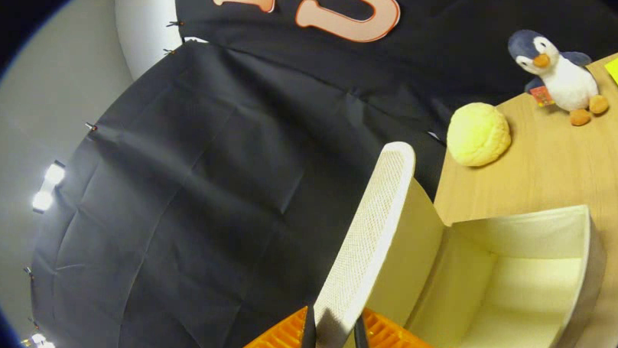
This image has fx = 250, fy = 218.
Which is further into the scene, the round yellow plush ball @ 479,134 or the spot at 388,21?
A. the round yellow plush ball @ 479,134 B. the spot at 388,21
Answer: B
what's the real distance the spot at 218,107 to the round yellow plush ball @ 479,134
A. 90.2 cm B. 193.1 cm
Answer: A
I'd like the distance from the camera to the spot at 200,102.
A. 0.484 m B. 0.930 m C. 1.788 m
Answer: B
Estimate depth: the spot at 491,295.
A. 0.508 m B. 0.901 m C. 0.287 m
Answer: C
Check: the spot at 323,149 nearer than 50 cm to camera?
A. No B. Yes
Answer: A
